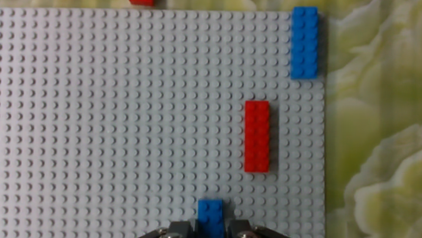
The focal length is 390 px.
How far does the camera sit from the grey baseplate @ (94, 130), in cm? 27
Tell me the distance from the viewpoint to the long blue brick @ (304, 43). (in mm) 260
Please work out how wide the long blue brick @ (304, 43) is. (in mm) 18
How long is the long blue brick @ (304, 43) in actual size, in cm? 5
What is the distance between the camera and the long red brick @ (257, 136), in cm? 26
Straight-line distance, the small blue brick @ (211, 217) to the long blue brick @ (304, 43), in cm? 13
